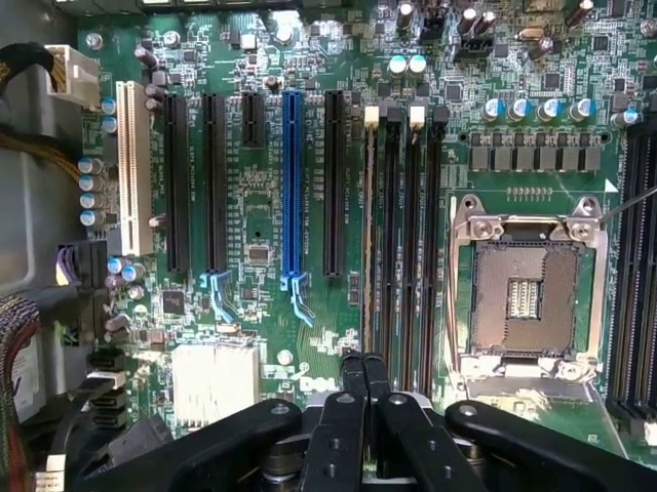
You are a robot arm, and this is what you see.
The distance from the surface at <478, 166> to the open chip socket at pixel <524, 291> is 0.07 metres.
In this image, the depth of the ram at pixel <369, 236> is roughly 0.20 metres.
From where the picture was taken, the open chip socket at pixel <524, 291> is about 0.20 metres away.
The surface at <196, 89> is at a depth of 0.21 metres.
